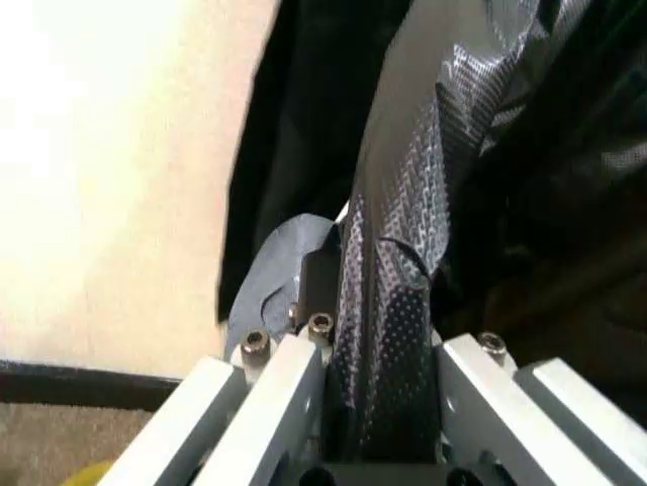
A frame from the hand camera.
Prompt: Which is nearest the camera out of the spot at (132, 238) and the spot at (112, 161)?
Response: the spot at (112, 161)

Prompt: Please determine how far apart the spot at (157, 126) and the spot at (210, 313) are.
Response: 18.0 centimeters

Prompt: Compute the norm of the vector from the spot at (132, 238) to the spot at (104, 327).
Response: 11.2 centimeters

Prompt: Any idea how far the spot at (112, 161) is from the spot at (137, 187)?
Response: 2.6 centimeters

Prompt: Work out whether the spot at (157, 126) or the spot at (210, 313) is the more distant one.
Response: the spot at (210, 313)

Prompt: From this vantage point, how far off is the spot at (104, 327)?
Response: 37.6 centimeters

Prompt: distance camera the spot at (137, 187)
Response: 29.8 centimeters

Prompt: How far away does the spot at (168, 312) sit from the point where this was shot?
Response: 37.9 centimeters

